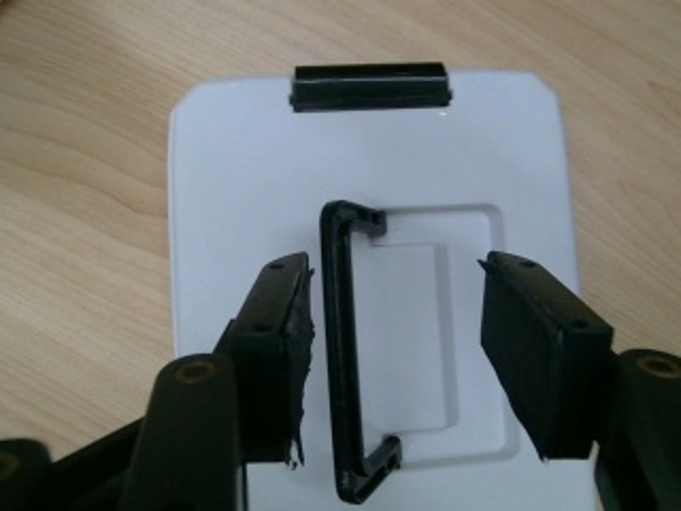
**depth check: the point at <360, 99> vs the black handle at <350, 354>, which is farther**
The point at <360, 99>.

